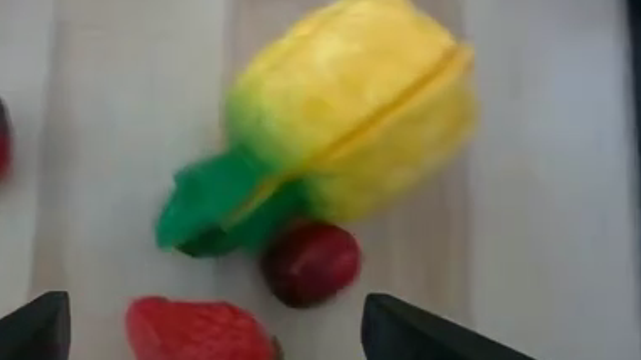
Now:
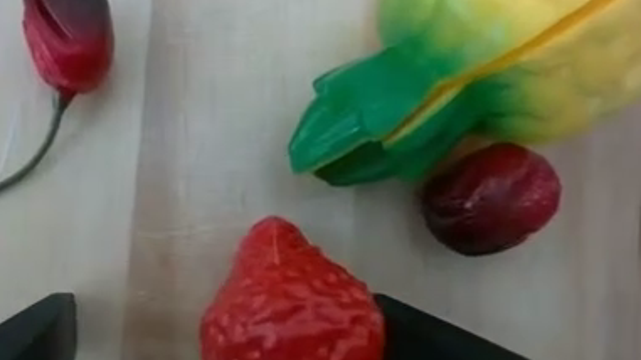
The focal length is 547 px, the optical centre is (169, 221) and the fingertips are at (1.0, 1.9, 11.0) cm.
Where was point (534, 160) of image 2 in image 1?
[340, 234]
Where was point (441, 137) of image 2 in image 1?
[269, 220]
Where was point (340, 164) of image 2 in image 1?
[196, 241]
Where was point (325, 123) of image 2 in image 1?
[182, 210]
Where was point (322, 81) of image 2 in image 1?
[180, 176]
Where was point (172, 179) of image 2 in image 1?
[65, 251]
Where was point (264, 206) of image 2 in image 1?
[141, 274]
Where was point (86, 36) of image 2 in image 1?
out of view
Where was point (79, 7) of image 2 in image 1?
out of view
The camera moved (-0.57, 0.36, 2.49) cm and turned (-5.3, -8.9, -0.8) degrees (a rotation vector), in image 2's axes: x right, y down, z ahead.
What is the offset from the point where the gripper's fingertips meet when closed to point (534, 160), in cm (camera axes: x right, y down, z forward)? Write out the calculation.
Same point in image 1: (340, 234)
Lens distortion: small
With the camera's turn undone = (340, 234) rotated by (5.3, 8.9, 0.8) degrees = (440, 186)
Parallax in x = 440 - 534 = -94 px
Pixels from centre = 440 - 169 = 271 px
Depth = (focal length · move right - pixels from centre · move ahead) / parallax = (547 · (-0.57) - 271 · 2.49) / (-94) = (-311.79 - 674.79) / (-94) = -986.58 / (-94) = 10.5 cm
Right of the camera = (x - centre x) · depth / focal length = (534 - 169) · 10.5 / 547 = 7.0 cm
Down from the camera = (y - centre y) · depth / focal length = (160 - 221) · 10.5 / 547 = -1.2 cm
From the fingertips = (right, down, depth) - fingertips = (7.0, -1.2, 10.5) - (1.0, 1.9, 11.0) = (6.0, -3.1, -0.5) cm
Would closing now pinch that exact spot? no
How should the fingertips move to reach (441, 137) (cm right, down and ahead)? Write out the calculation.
Same point in image 1: (269, 220)
Lens distortion: small
With the camera's turn undone = (269, 220) rotated by (5.3, 8.9, 0.8) degrees = (361, 170)
Parallax in x = 361 - 441 = -80 px
Pixels from centre = 361 - 169 = 192 px
Depth = (focal length · move right - pixels from centre · move ahead) / parallax = (547 · (-0.57) - 192 · 2.49) / (-80) = (-311.79 - 478.08) / (-80) = -789.87 / (-80) = 9.9 cm
Right of the camera = (x - centre x) · depth / focal length = (441 - 169) · 9.9 / 547 = 4.9 cm
Down from the camera = (y - centre y) · depth / focal length = (137 - 221) · 9.9 / 547 = -1.5 cm
From the fingertips = (right, down, depth) - fingertips = (4.9, -1.5, 9.9) - (1.0, 1.9, 11.0) = (3.9, -3.4, -1.1) cm
Would closing now pinch that exact spot? no
